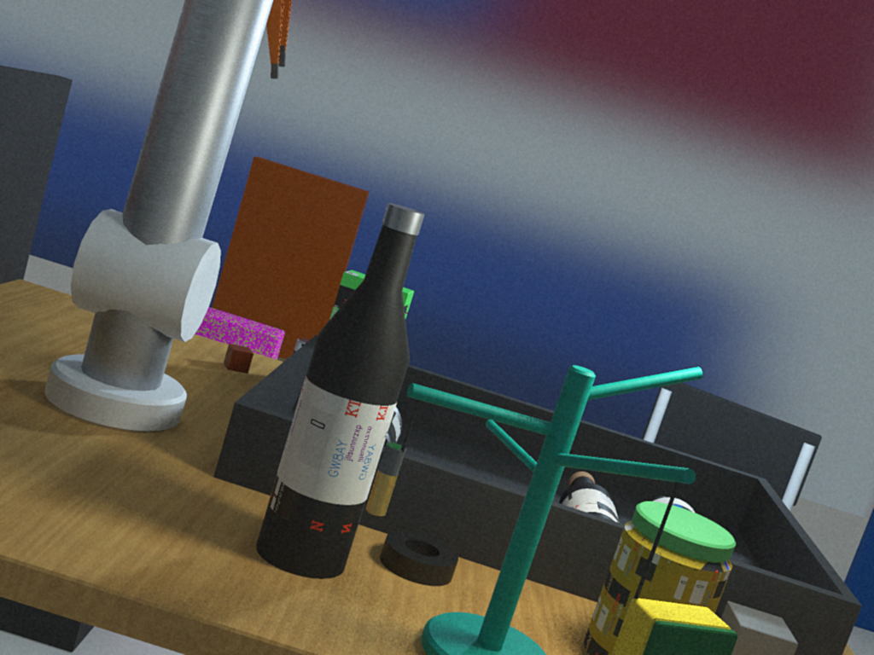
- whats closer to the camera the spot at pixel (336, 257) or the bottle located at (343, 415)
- I'd say the bottle located at (343, 415).
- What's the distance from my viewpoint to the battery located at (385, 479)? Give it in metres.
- Somewhere near 0.75 metres.
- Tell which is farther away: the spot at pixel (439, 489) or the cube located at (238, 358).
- That's the cube located at (238, 358).
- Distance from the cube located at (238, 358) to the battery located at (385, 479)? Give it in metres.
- Somewhere around 0.68 metres.
